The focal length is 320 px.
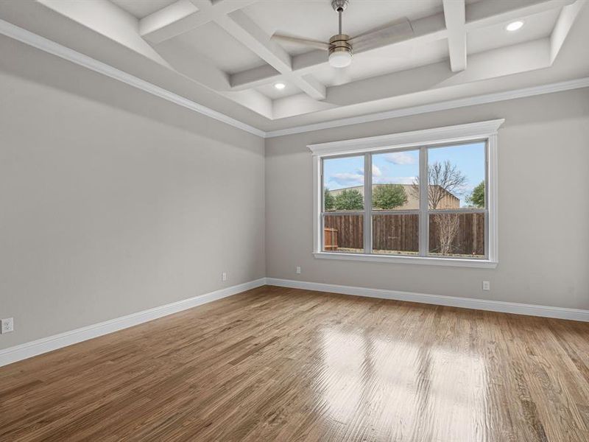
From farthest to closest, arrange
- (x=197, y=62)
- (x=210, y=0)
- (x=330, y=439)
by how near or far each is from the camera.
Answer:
1. (x=197, y=62)
2. (x=210, y=0)
3. (x=330, y=439)

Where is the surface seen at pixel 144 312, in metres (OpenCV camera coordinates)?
(-1.81, 1.11, 3.94)

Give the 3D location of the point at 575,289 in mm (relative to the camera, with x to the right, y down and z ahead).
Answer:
(3405, 826, 3706)

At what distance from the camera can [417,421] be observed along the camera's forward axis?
190 cm

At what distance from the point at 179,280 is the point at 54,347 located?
1.51m

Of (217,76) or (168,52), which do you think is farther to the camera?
(217,76)

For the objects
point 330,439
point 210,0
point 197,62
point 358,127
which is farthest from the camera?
point 358,127

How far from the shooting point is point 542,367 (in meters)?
2.56

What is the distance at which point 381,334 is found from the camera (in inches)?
134

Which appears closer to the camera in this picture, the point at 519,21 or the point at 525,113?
the point at 519,21

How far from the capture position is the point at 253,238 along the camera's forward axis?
575cm

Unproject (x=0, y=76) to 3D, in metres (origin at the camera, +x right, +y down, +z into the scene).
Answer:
(-2.49, -1.23, 2.81)

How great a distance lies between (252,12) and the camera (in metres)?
3.08

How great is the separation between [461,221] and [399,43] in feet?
8.51

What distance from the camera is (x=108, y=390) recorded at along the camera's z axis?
237cm

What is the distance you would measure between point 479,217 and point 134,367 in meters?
4.44

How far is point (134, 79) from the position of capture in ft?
12.5

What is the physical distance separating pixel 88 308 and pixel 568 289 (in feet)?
18.0

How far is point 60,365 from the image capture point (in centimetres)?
280

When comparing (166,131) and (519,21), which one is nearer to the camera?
(519,21)

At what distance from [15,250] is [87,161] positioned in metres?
1.06

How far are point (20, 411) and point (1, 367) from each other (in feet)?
3.05

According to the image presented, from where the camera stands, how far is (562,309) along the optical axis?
3.76 meters
